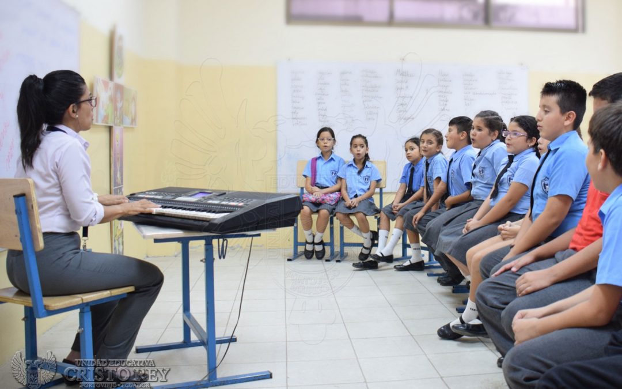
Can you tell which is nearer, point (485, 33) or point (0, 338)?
point (0, 338)

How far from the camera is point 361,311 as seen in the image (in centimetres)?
334

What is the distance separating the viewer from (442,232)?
339cm

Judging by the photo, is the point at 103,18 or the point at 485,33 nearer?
the point at 103,18

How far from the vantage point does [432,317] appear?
3203 millimetres

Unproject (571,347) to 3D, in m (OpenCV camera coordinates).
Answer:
(0.70, 0.41, 1.42)

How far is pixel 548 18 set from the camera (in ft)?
18.7

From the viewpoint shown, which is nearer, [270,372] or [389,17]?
[270,372]

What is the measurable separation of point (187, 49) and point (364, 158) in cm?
209

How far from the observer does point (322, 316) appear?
128 inches

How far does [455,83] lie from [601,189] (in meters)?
4.30

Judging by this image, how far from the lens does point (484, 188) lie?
3377 mm

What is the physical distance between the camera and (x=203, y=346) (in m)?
2.73

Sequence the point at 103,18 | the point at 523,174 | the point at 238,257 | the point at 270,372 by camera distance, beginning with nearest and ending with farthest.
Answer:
the point at 270,372
the point at 523,174
the point at 103,18
the point at 238,257

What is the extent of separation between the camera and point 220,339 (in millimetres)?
2812

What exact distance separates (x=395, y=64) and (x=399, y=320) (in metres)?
3.16

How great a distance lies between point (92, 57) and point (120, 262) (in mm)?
2074

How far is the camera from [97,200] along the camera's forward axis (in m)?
2.11

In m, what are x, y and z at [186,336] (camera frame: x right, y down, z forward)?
(-0.65, 0.74, 2.76)

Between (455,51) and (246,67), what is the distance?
7.14ft

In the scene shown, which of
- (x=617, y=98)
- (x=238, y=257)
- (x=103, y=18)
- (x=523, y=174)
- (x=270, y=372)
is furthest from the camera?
(x=238, y=257)

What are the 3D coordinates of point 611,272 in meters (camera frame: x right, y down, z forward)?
(0.75, 0.20, 1.33)

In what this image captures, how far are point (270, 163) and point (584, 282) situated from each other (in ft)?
13.1
